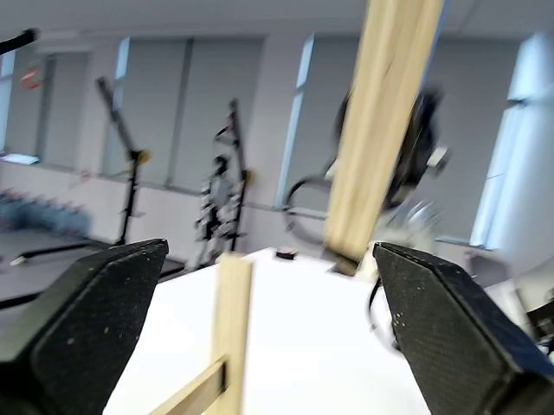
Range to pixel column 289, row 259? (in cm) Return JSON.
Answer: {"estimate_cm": 124.1}
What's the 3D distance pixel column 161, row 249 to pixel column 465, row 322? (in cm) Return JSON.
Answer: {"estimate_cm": 9.0}
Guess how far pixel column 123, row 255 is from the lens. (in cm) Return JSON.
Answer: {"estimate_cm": 7.2}
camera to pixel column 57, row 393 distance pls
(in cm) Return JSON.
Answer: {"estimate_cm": 4.8}
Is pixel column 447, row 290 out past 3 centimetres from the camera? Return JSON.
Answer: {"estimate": true}
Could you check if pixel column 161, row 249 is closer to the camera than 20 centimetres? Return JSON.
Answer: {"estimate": true}
